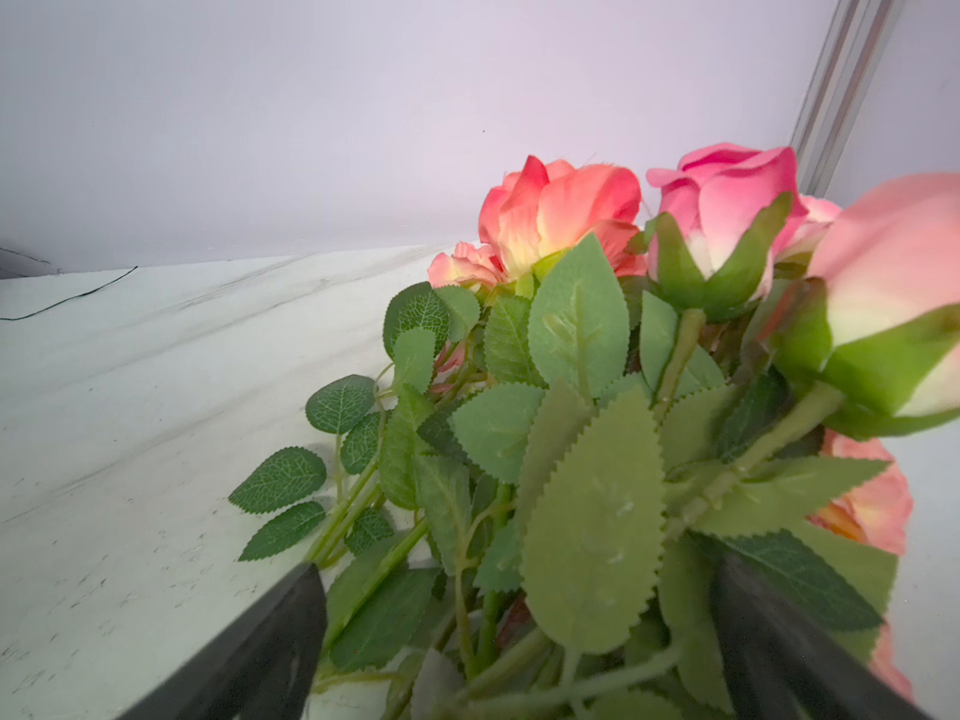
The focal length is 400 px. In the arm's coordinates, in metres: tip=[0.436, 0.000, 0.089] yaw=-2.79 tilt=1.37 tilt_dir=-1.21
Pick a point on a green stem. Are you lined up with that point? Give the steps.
Green stem: pixel (692, 323)
Where the gripper would land if lowered straight down: (519, 689)
Error right in the image ~ 0.054 m
Error up in the image ~ 0.056 m
Image right, in the arm's axes = (cos(yaw), sin(yaw)) = (cos(-2.79), sin(-2.79)) = (-0.939, -0.344)
Image up, in the arm's axes = (-sin(yaw), cos(yaw)) = (0.344, -0.939)
Move = error right * image right + error up * image up = 0.054 * (-0.939, -0.344) + 0.056 * (0.344, -0.939) = (-0.031, -0.071) m
Target = tip + move = (0.436, 0.000) + (-0.031, -0.071) = (0.405, -0.071) m
Distance to move = sqrt((-0.031)**2 + (-0.071)**2) = 0.077 m
Lined up (within 0.02 m)? 0.077 >= 0.02, so no
